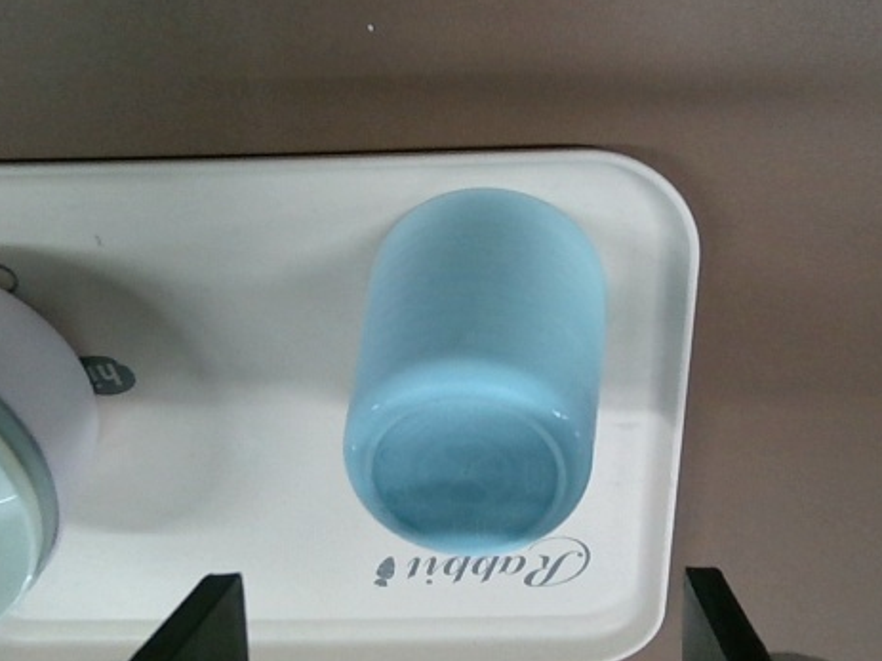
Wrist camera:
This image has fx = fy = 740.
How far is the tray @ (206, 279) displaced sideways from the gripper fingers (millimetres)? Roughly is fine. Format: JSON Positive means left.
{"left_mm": 88}
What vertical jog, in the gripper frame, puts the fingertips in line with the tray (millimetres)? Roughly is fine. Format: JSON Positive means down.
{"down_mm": -64}
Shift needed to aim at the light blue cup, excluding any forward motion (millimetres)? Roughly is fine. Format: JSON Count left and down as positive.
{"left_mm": -2, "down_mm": -40}
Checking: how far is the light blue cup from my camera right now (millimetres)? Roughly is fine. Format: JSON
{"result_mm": 157}
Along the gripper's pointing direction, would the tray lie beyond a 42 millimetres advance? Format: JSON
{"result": true}
